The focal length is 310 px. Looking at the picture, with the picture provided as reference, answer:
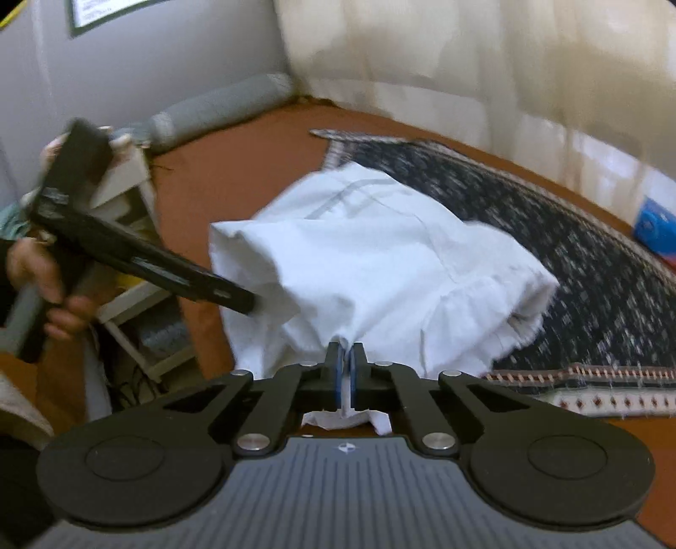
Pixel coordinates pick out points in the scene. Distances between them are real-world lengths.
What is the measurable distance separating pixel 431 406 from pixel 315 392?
35 mm

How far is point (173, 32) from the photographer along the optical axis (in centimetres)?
79.7

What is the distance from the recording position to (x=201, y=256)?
42.8cm

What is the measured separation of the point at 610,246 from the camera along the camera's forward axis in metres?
0.344

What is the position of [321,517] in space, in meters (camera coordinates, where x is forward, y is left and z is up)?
(0.040, 0.003, -0.039)

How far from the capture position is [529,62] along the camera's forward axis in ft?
1.410

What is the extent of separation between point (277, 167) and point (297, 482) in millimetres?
664

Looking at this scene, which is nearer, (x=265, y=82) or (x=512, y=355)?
(x=512, y=355)

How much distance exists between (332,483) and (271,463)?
13mm

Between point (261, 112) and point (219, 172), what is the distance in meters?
0.563

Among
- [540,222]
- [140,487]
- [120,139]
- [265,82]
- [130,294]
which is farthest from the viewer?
[265,82]

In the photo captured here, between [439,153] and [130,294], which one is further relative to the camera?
[130,294]

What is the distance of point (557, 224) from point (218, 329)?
0.491 m

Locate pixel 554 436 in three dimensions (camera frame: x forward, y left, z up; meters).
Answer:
(0.052, -0.048, -0.036)

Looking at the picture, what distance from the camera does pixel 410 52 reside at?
2.125 ft

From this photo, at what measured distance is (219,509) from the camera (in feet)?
0.130

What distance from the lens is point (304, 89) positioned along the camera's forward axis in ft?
3.721

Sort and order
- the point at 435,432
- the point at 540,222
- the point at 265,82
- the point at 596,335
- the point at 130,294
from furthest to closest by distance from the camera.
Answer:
the point at 265,82
the point at 130,294
the point at 540,222
the point at 596,335
the point at 435,432

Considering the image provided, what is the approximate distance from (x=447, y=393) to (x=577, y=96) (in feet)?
2.071

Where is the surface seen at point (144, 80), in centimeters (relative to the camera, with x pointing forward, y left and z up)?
(85.6, 75.0, 74.5)

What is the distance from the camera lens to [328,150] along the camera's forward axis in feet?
2.222

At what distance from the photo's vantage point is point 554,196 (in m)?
0.455

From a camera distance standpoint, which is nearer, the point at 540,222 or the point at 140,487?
the point at 140,487
